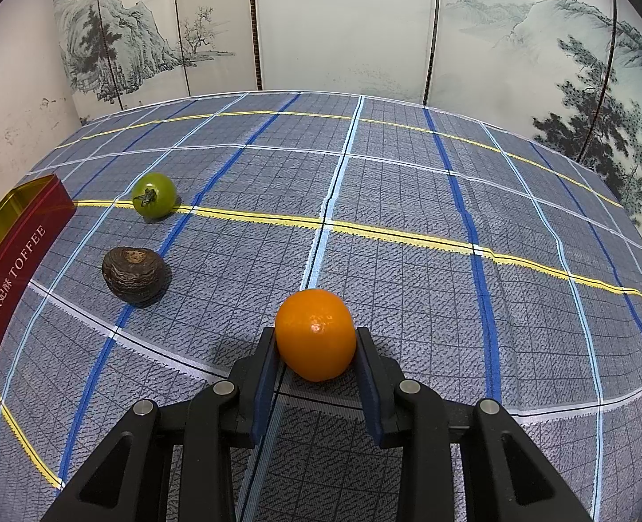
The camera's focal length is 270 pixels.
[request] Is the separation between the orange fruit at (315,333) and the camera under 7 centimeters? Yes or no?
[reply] no
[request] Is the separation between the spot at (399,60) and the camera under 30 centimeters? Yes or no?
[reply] no
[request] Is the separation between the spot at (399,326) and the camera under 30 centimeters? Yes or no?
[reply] yes
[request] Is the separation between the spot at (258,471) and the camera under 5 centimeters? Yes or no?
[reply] no
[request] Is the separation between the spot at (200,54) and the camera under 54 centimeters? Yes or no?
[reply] no
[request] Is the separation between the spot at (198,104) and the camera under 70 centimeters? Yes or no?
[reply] yes
